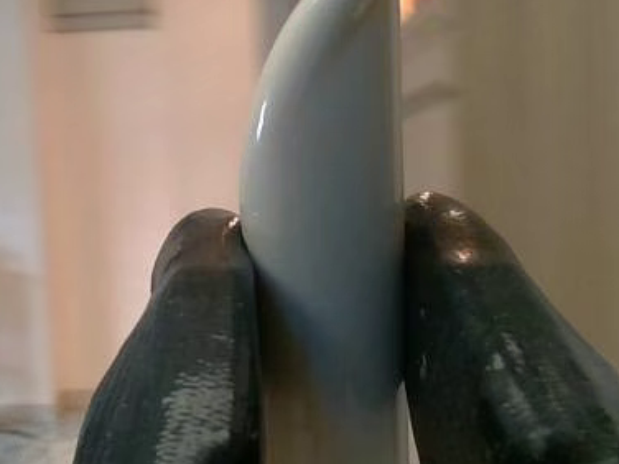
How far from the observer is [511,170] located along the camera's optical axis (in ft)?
2.94

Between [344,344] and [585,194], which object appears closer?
[344,344]

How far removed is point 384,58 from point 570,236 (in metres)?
0.89

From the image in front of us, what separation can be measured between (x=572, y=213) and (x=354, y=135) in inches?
35.14

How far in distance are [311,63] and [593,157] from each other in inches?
35.78

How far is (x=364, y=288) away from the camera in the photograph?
82 mm

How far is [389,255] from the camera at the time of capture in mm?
82

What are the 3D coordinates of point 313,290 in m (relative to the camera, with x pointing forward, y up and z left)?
(0.081, -0.007, 0.000)

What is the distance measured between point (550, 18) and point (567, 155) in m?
0.18

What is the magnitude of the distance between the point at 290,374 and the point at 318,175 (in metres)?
0.03

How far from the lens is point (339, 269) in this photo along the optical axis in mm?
80

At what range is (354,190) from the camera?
0.255ft

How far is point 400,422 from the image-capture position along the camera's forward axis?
0.299 ft

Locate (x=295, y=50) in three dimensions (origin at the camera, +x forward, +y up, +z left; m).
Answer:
(0.074, 0.020, 0.002)

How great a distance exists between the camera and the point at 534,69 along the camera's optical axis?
88.9 cm

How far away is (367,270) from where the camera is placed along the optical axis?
0.08 m

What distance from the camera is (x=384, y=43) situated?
7.5 cm

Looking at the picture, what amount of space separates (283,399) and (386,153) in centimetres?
3.5

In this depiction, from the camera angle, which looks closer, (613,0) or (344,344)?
(344,344)

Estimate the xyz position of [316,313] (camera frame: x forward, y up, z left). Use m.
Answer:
(0.082, -0.010, -0.001)
